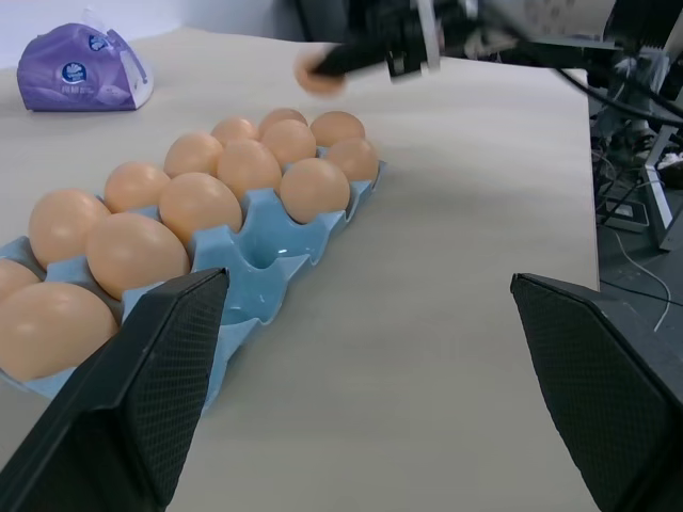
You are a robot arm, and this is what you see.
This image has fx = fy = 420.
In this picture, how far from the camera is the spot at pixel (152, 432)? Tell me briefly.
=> Approximately 6.3 cm.
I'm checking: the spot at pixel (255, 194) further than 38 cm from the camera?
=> no
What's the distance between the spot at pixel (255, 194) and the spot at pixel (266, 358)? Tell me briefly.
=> It's about 8.8 cm.
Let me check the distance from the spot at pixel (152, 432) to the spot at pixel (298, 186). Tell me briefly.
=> Somewhere around 17.4 cm.
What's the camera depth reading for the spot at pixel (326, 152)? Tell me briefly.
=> Somewhere near 29.0 cm.
